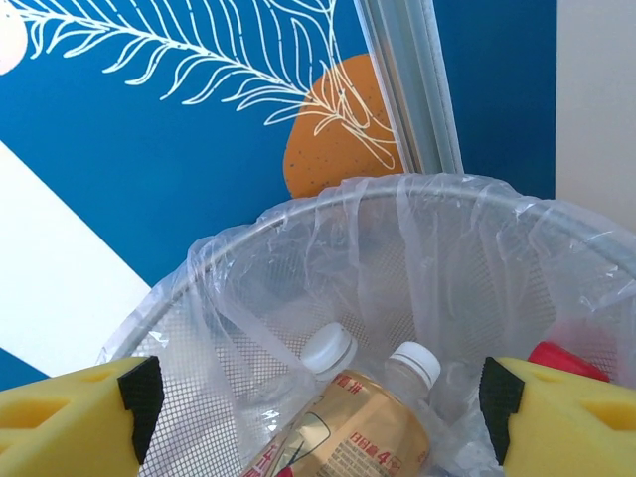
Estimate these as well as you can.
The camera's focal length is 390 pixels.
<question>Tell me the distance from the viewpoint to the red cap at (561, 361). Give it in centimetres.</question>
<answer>17.8 cm.</answer>
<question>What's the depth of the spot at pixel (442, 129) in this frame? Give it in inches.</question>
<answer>12.7 in.</answer>
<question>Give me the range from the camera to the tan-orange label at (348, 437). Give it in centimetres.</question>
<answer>19.1 cm.</answer>
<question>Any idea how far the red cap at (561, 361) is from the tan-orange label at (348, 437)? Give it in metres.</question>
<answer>0.107 m.</answer>
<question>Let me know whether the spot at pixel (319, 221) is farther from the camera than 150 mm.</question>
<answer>Yes.</answer>
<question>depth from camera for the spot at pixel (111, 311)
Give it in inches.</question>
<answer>13.2 in.</answer>
